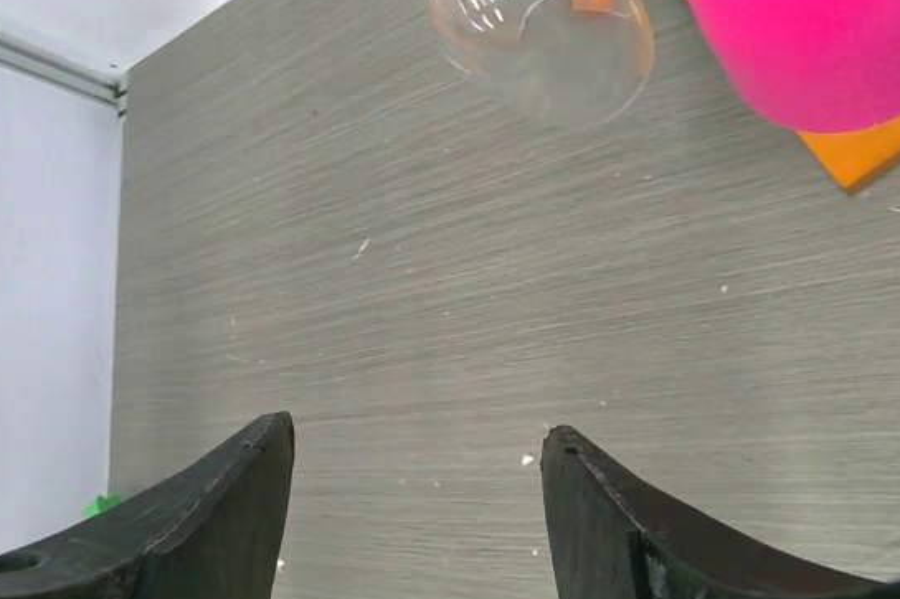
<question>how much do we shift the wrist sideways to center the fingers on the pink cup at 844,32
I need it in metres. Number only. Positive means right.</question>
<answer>+0.119</answer>
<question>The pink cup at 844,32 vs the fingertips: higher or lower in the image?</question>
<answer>higher</answer>
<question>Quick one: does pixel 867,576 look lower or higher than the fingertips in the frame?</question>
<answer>lower</answer>
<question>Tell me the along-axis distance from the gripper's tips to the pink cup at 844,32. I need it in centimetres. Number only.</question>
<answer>11.2</answer>
